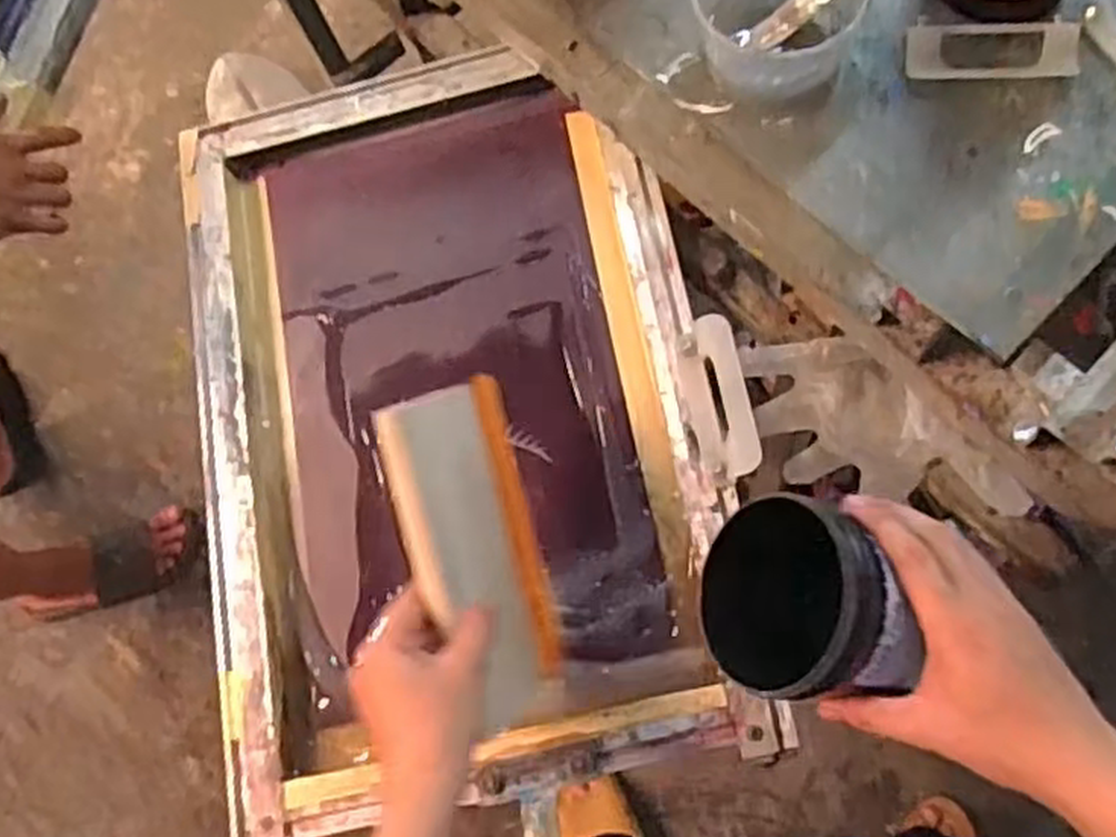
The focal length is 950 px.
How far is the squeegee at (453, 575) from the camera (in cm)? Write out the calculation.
Edges: (430, 392), (520, 722)
Real span ≈ 22.5 cm
Apparent span = √((520 - 430)² + (722 - 392)²) = 342 px
Depth = focal length · real span / apparent span = 950 · 22.5 / 342 = 62.5 cm
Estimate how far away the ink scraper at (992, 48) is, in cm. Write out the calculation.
Edges: (904, 53), (1079, 50)
Real span ≈ 12.4 cm
Apparent span = √((1079 - 904)² + (53 - 50)²) = 175 px
Depth = focal length · real span / apparent span = 950 · 12.4 / 175 = 67.3 cm
